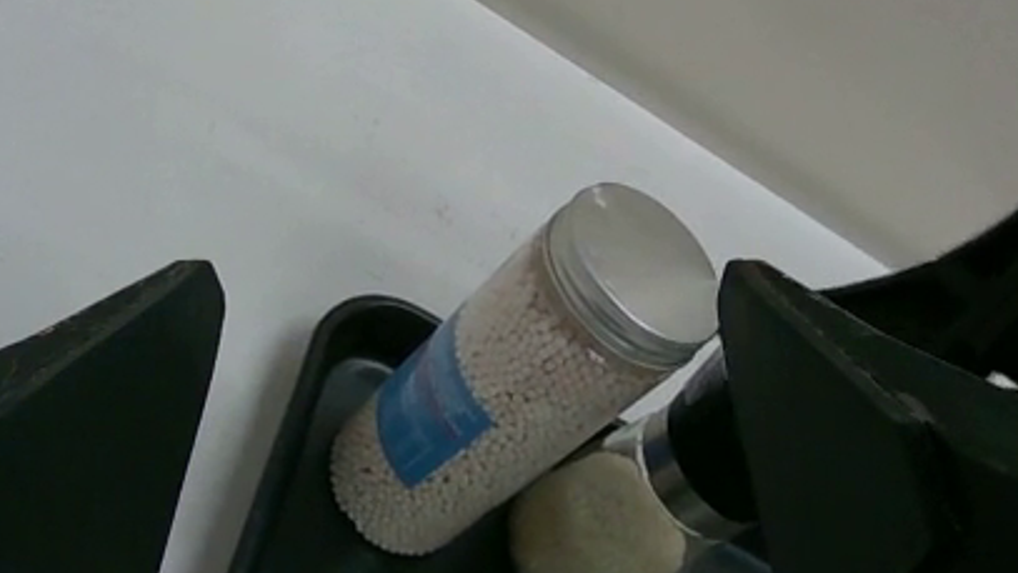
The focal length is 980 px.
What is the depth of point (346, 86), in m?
0.51
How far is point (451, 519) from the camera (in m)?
0.33
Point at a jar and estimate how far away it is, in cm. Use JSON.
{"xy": [601, 304], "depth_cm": 26.4}
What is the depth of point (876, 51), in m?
0.68
